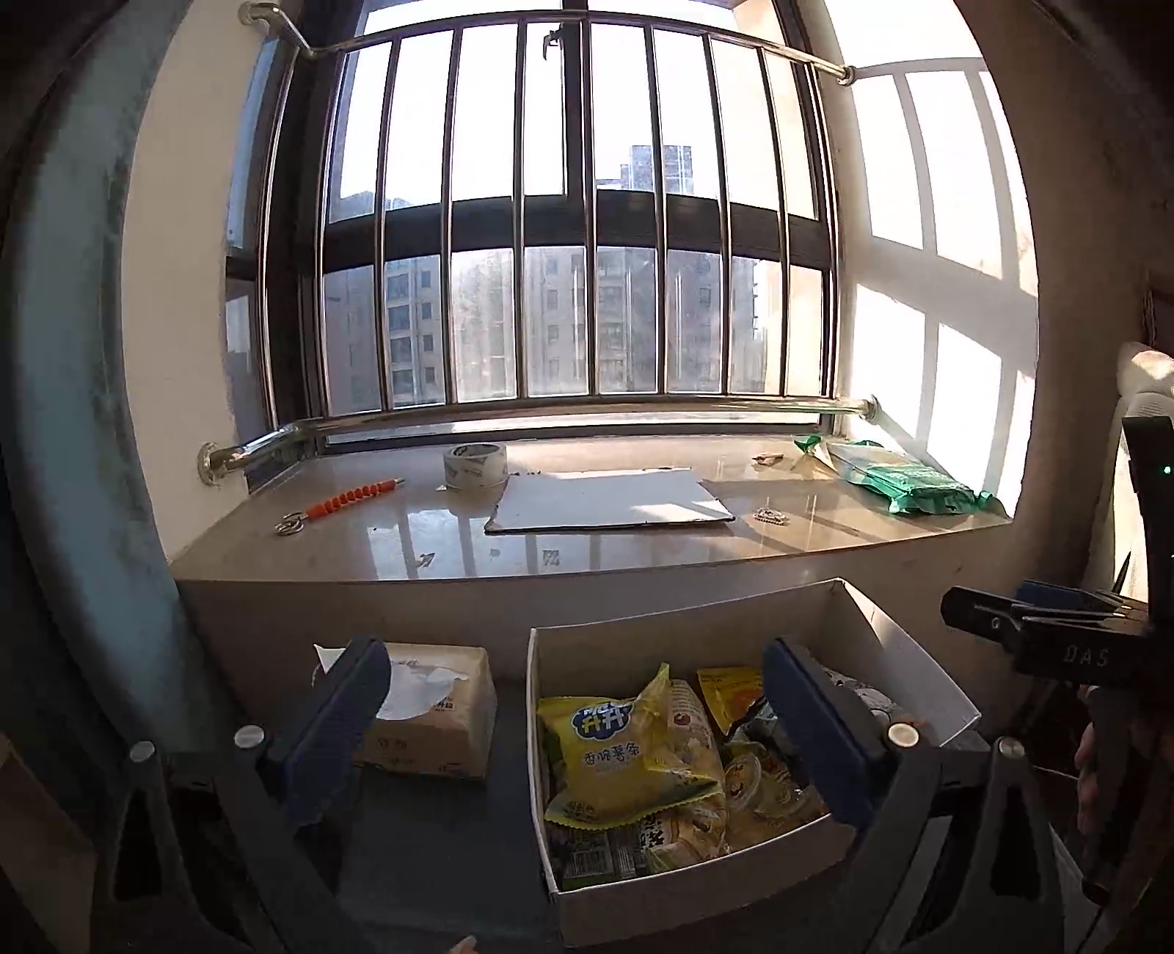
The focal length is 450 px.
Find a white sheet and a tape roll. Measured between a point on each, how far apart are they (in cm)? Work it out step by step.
White sheet: pixel (580, 498), depth ≈ 57.5 cm
Tape roll: pixel (470, 465), depth ≈ 63.0 cm
Offset across the image ≈ 16.4 cm
Depth offset = 63.0 − 57.5 = 5.5 cm
Distance = √(offset across the image² + depth offset²) = √(16.4² + 5.5²) = 17.3 cm
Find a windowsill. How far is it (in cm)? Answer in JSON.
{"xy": [376, 541], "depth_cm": 47.2}
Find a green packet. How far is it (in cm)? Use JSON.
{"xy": [915, 488], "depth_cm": 50.5}
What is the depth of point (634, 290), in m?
0.75
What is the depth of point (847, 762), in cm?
6.3
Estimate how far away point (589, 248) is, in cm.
68.8
